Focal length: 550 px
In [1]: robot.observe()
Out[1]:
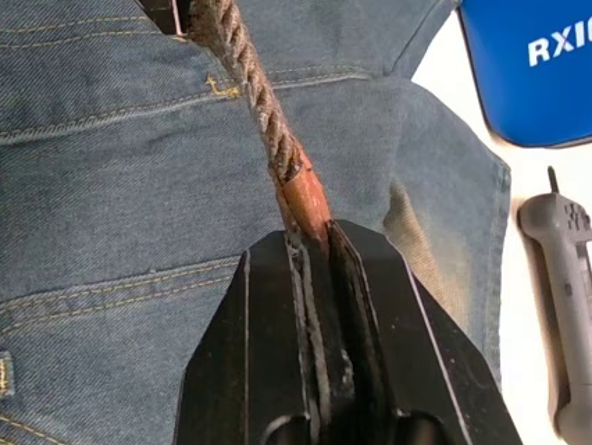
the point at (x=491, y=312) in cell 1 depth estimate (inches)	16.1
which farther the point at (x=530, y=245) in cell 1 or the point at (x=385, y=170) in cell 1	point at (x=530, y=245) in cell 1
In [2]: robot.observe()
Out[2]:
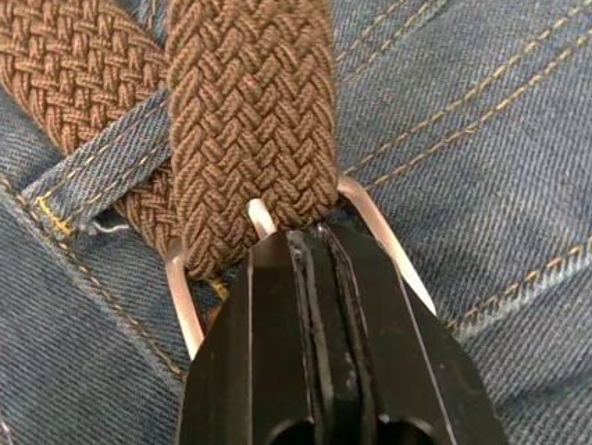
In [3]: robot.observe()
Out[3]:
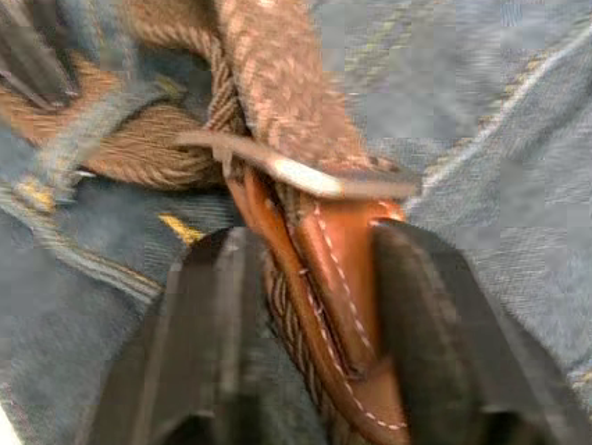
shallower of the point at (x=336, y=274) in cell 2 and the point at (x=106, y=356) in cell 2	point at (x=336, y=274) in cell 2
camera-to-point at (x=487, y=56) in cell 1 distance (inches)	18.0
